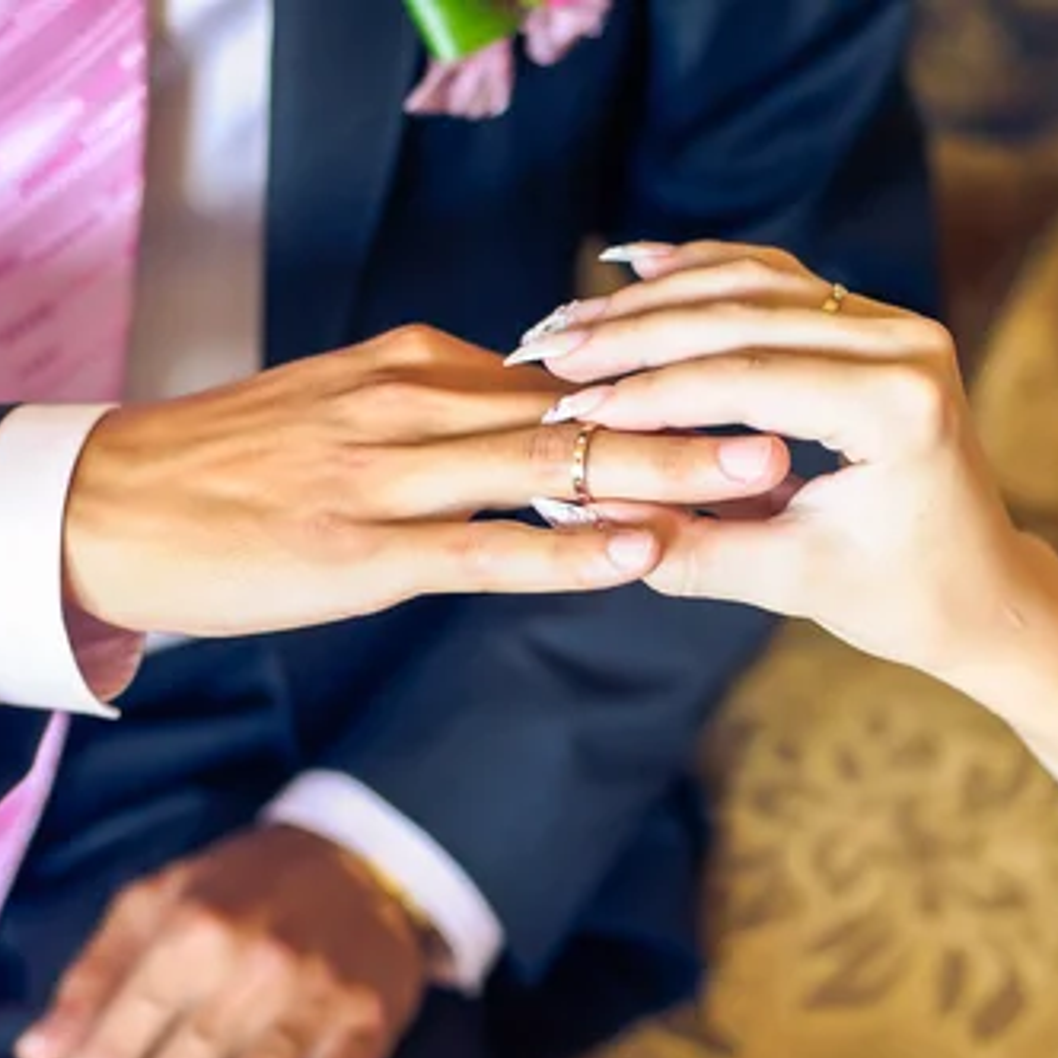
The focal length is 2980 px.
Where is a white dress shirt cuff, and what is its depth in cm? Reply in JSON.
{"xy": [33, 575], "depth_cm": 78.7}
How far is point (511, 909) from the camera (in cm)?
98.9
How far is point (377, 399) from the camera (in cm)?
76.5
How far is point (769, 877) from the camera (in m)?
1.049
